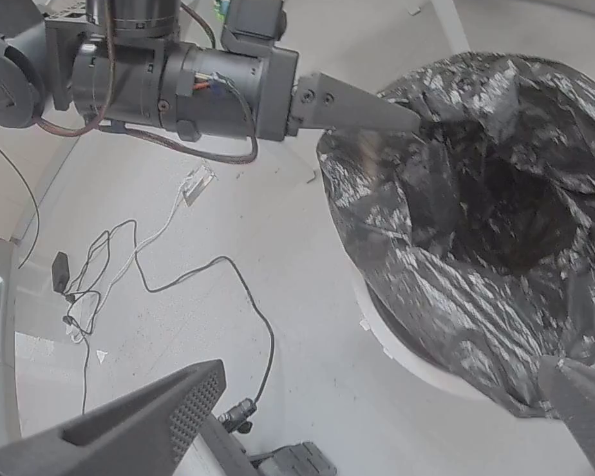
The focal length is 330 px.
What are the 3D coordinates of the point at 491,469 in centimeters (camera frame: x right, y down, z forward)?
(22.0, 29.6, 32.6)

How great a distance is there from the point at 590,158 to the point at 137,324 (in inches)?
40.22

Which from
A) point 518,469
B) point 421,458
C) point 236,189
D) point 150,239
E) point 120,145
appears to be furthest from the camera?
point 120,145

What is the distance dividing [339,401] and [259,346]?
7.52 inches

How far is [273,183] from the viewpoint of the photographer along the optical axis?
74.6 centimetres

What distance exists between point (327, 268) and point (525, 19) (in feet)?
2.091

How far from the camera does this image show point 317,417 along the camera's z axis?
1.633 feet

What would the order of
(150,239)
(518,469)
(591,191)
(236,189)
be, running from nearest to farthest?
(591,191) < (518,469) < (236,189) < (150,239)

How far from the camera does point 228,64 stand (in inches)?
6.88

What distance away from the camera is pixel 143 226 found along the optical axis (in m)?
1.068

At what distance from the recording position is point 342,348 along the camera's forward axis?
510 millimetres

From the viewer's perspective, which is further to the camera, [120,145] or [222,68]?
[120,145]

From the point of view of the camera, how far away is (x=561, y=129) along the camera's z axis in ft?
0.530

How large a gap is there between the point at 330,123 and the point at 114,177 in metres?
1.535

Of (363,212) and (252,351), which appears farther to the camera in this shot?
(252,351)

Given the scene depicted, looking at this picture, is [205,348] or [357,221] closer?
[357,221]

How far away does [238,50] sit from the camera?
175 mm

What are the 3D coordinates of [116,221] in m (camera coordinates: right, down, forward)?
(-0.697, -0.050, 1.243)

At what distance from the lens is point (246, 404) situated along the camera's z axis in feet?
1.539

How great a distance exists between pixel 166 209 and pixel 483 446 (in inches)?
38.57

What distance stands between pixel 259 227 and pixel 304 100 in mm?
563

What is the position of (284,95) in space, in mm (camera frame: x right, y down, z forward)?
(-9, -74, 169)

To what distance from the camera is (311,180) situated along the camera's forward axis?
0.680 metres
